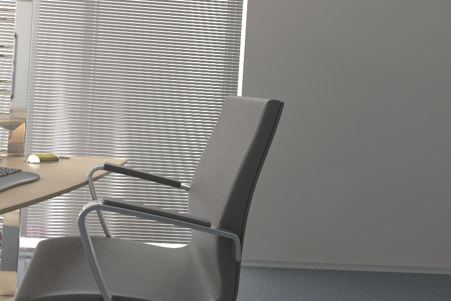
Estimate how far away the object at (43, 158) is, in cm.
194.2
